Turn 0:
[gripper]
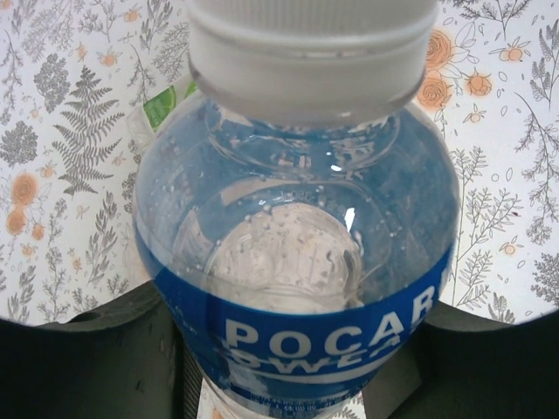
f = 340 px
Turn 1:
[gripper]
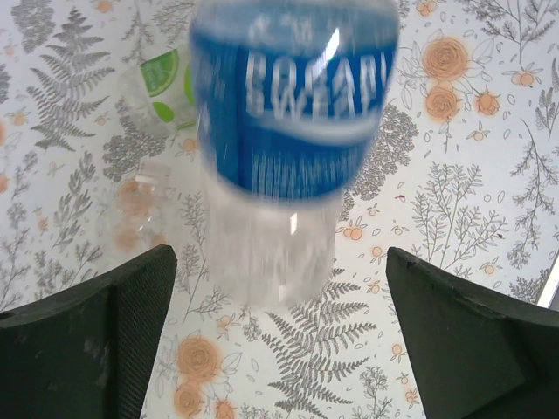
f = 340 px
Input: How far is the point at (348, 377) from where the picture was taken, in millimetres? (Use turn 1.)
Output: 311 millimetres
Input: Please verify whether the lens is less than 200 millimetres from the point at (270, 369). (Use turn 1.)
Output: No
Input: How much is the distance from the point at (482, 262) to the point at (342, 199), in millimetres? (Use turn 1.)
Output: 133 millimetres
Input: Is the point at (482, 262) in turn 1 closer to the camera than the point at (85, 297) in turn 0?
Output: Yes
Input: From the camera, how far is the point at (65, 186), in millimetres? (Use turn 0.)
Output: 407 millimetres
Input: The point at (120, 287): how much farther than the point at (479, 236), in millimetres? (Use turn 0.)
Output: 84 millimetres
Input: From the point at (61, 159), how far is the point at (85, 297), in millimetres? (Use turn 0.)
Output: 169 millimetres
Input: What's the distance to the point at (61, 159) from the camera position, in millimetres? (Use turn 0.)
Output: 412 millimetres
